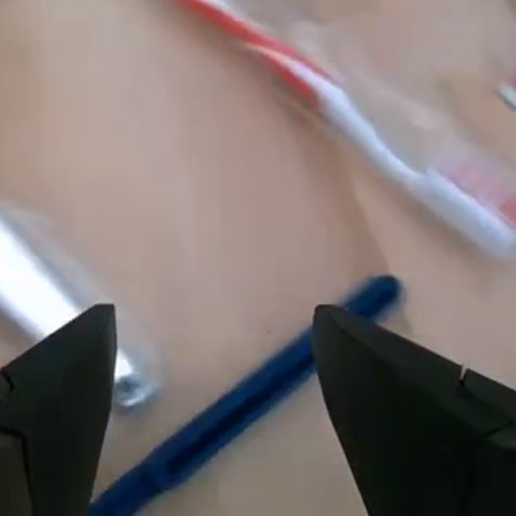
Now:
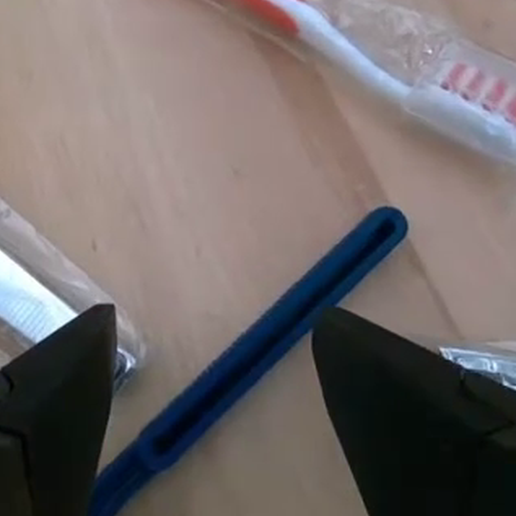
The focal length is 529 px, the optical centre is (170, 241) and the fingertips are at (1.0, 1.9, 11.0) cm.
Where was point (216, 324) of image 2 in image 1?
[230, 360]
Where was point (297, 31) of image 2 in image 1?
[324, 109]
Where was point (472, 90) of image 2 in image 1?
[469, 185]
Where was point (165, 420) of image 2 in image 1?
[177, 442]
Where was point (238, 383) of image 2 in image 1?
[250, 411]
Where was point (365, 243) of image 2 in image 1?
[368, 305]
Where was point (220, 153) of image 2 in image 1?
[243, 207]
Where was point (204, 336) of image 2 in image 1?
[218, 368]
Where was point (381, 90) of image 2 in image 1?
[394, 173]
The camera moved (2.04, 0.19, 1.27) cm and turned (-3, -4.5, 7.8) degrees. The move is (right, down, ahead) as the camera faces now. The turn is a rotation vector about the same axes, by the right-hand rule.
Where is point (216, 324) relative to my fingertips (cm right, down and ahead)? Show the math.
In image 1: (230, 360)
Lens distortion: small
With the camera's turn undone = (230, 360) rotated by (3, 4.5, -7.8) degrees = (285, 321)
Parallax in x = 285 - 216 = 69 px
Pixels from centre = 285 - 170 = 115 px
Depth = (focal length · move right - pixels from centre · move ahead) / parallax = (529 · 2.04 - 115 · 1.27) / 69 = (1079.16 - 146.05) / 69 = 933.11 / 69 = 13.5 cm
Right of the camera = (x - centre x) · depth / focal length = (216 - 170) · 13.5 / 529 = 1.2 cm
Down from the camera = (y - centre y) · depth / focal length = (324 - 241) · 13.5 / 529 = 2.1 cm
Offset = (right, down, depth) - fingertips = (1.2, 2.1, 13.5) - (1.0, 1.9, 11.0) = (0.2, 0.2, 2.5) cm
Between the fingers? no
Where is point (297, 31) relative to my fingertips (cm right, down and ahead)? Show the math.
In image 1: (324, 109)
Lens distortion: small
With the camera's turn undone = (324, 109) rotated by (3, 4.5, -7.8) degrees = (351, 52)
Parallax in x = 351 - 297 = 54 px
Pixels from centre = 351 - 170 = 181 px
Depth = (focal length · move right - pixels from centre · move ahead) / parallax = (529 · 2.04 - 181 · 1.27) / 54 = (1079.16 - 229.87) / 54 = 849.29 / 54 = 15.7 cm
Right of the camera = (x - centre x) · depth / focal length = (297 - 170) · 15.7 / 529 = 3.8 cm
Down from the camera = (y - centre y) · depth / focal length = (31 - 241) · 15.7 / 529 = -6.2 cm
Offset = (right, down, depth) - fingertips = (3.8, -6.2, 15.7) - (1.0, 1.9, 11.0) = (2.8, -8.1, 4.7) cm
Between the fingers? no
